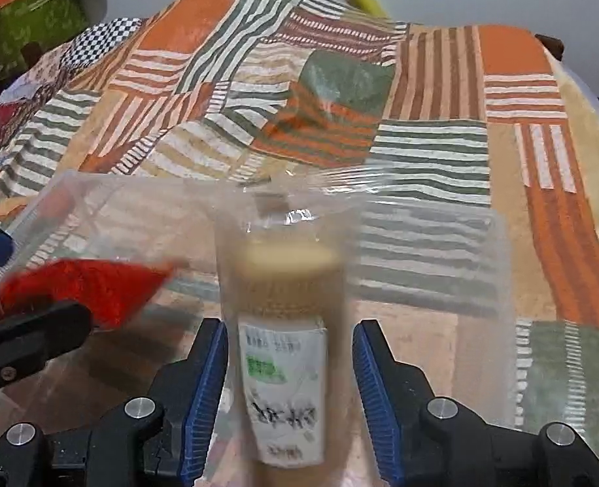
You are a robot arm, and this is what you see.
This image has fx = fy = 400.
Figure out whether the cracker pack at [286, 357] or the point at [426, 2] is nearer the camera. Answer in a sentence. The cracker pack at [286, 357] is nearer.
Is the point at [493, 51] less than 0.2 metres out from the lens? no
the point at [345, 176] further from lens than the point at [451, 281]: yes
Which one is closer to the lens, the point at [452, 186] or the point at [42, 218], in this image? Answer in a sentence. That's the point at [42, 218].
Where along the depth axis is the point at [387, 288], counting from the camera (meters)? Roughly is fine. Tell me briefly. 0.22 metres or so.
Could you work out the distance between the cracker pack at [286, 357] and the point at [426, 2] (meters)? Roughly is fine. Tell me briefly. Estimated: 1.45 metres.
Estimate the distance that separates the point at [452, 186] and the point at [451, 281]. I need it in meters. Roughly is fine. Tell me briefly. Looks like 0.15 metres.
